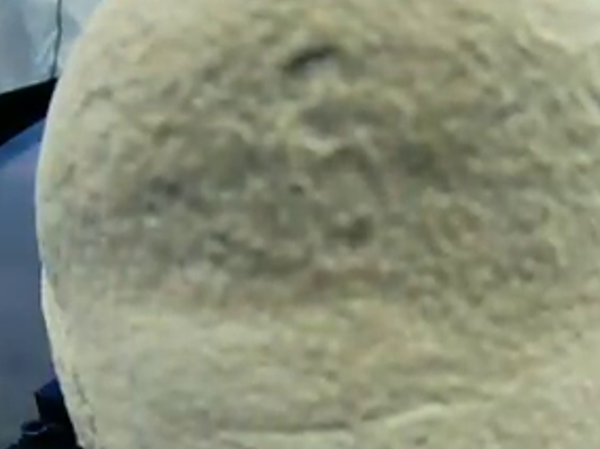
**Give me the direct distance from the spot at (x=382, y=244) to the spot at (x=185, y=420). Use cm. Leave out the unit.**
3.1

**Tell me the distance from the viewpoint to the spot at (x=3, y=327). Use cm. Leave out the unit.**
17.1

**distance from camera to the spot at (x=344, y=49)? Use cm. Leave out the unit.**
4.1

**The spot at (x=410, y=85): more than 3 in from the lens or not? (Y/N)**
N.

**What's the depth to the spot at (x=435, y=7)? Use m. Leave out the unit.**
0.039

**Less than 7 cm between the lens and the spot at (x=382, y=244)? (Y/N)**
Y.

